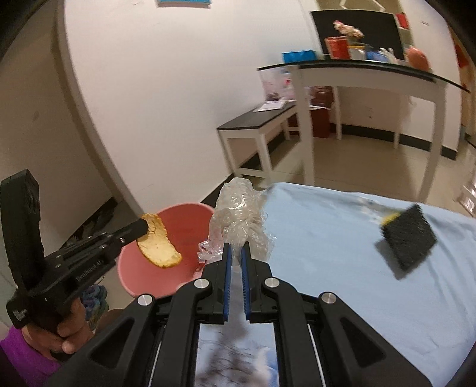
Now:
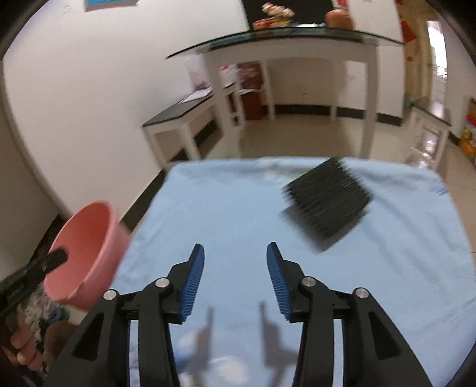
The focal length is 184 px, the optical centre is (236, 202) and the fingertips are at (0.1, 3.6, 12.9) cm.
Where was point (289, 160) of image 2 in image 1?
[380, 199]
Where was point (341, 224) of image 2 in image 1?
[414, 260]
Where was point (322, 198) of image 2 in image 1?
[405, 238]
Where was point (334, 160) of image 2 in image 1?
[415, 207]
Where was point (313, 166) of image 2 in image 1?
[400, 209]
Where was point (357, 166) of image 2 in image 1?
[427, 212]
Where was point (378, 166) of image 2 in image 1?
[441, 213]
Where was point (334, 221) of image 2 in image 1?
[410, 257]
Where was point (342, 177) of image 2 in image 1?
[419, 222]
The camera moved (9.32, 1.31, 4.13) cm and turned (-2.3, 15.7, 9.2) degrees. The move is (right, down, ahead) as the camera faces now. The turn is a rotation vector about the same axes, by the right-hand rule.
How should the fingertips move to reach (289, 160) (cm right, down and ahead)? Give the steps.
Same point in image 1: (380, 199)
Lens distortion: too large to triangulate
Depth ~ 26.9 cm
Right of the camera ~ 8.1 cm
Down from the camera ~ -6.3 cm
Offset = (right, down, depth) - fingertips = (8.1, -6.3, 26.9) - (0.1, 3.6, 12.9) = (8.0, -9.9, 14.0) cm
Between the fingers? no
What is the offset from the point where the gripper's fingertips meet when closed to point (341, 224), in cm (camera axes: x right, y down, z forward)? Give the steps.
Same point in image 1: (414, 260)
Lens distortion: too large to triangulate
Depth ~ 17.4 cm
Right of the camera ~ 11.3 cm
Down from the camera ~ 2.4 cm
Offset = (right, down, depth) - fingertips = (11.3, 2.4, 17.4) - (0.1, 3.6, 12.9) = (11.2, -1.2, 4.5) cm
Between the fingers? no
